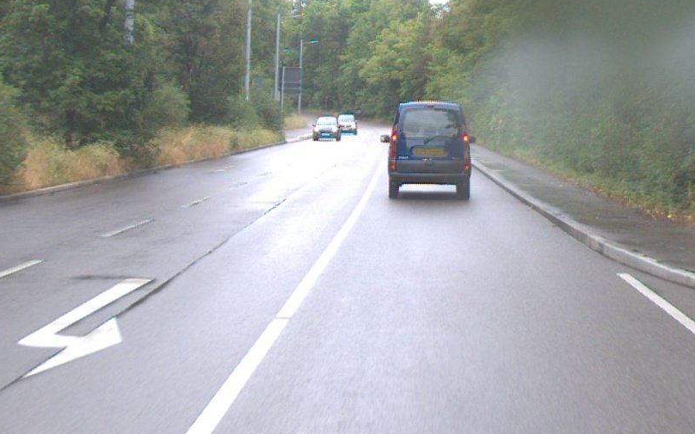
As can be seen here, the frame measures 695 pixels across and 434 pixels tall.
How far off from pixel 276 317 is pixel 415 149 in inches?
611

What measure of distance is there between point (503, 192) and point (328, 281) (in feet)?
53.5

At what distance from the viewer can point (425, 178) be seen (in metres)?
26.2

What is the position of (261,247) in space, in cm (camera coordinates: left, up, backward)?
(101, -34, -1662)

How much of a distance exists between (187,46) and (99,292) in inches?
1587

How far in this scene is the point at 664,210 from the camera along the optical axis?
70.8 ft

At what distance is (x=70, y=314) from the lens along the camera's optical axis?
11211 millimetres

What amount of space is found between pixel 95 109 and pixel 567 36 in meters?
14.2

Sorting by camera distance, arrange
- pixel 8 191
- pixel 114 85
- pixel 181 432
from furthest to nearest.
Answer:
1. pixel 114 85
2. pixel 8 191
3. pixel 181 432

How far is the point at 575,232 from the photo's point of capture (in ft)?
60.8

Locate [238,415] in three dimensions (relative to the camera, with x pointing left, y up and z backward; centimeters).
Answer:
(55, -97, -736)

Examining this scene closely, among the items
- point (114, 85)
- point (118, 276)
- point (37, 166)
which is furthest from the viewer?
point (114, 85)

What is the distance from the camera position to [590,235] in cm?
1684

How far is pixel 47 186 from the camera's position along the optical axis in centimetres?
2777

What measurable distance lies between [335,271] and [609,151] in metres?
17.3

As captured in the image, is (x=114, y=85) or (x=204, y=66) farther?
(x=204, y=66)

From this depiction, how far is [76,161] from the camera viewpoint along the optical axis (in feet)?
103

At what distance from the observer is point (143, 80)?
3483cm

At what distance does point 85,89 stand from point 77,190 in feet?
19.3

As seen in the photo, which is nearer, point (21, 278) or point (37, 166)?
point (21, 278)

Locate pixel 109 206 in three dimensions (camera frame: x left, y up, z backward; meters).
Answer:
(4.03, 0.19, -24.22)

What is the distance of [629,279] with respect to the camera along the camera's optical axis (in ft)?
44.0

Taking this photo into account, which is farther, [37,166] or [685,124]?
[37,166]
